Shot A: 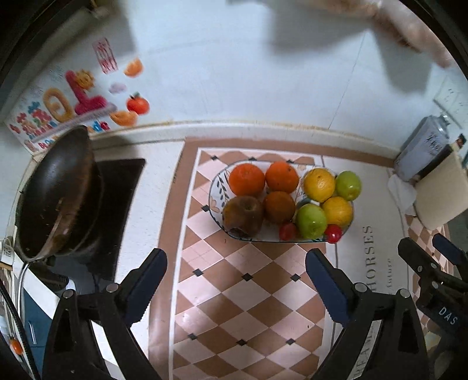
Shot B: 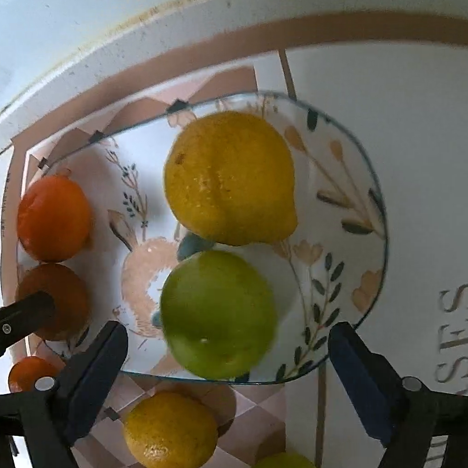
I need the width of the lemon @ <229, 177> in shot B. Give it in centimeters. 5.5
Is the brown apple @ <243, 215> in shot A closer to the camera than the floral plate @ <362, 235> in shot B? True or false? False.
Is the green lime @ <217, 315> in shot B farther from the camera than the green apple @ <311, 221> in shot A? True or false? False.
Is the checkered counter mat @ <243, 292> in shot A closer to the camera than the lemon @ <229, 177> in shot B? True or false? False.
